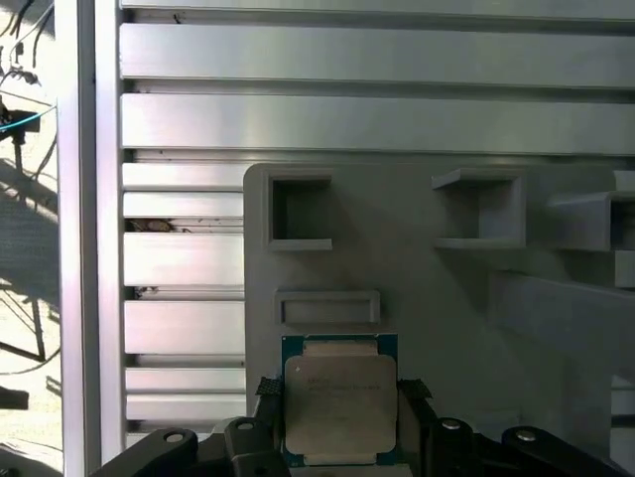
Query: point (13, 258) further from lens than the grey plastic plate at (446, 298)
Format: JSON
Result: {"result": true}
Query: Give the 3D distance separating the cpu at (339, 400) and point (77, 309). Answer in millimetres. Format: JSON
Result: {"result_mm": 171}
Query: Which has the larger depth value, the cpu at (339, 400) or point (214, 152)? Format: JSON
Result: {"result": "point (214, 152)"}
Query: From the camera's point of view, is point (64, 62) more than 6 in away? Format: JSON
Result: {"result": true}
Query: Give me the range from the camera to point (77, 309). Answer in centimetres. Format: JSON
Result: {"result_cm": 22.6}
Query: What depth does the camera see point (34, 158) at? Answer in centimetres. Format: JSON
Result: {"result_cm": 102.6}
